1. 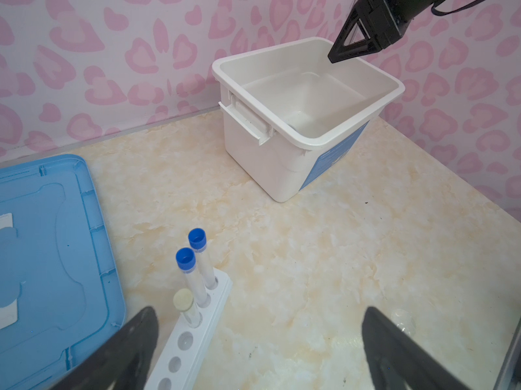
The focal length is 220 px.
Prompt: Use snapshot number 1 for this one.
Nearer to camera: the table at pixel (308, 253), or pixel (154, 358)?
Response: It's pixel (154, 358).

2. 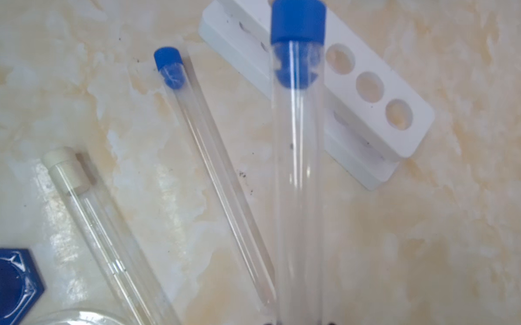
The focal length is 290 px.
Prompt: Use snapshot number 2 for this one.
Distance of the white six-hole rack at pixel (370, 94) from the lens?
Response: I'd say 6.3 in.

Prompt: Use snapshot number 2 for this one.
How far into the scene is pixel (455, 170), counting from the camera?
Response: Around 8.1 in.

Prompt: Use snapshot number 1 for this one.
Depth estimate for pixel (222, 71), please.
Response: Around 14.7 in.

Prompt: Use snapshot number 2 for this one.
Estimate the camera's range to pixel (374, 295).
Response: Pixel (374, 295) sits about 7.2 in away.

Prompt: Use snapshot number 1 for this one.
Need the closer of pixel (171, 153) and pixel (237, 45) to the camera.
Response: Going with pixel (171, 153).

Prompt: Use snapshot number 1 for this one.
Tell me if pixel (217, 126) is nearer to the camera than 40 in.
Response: yes

